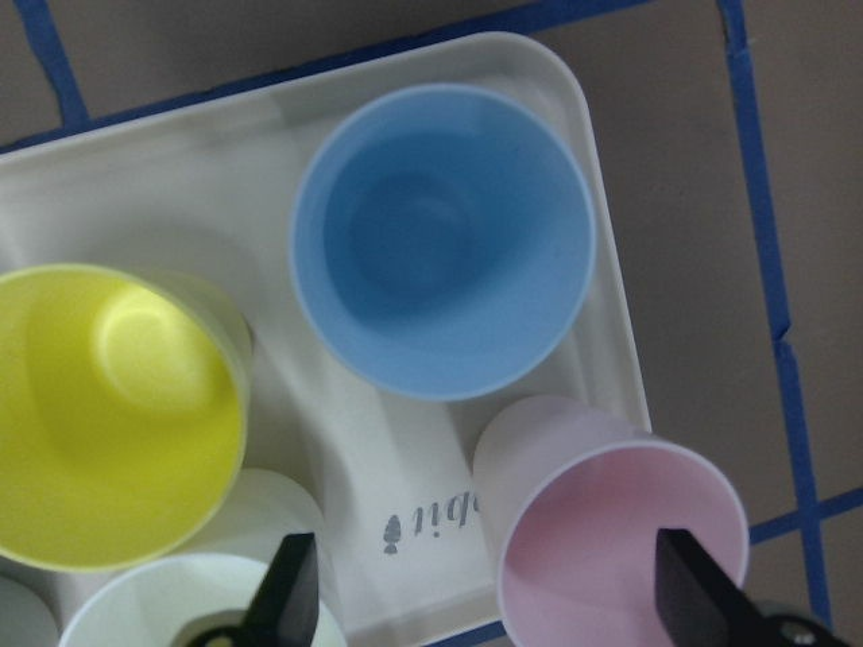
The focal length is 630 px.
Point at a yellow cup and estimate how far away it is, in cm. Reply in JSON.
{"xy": [115, 419], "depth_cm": 21.0}
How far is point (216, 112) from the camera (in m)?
0.214
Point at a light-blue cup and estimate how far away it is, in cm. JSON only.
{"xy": [445, 243], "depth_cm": 23.0}
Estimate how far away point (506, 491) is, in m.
0.196
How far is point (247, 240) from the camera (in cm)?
22.2
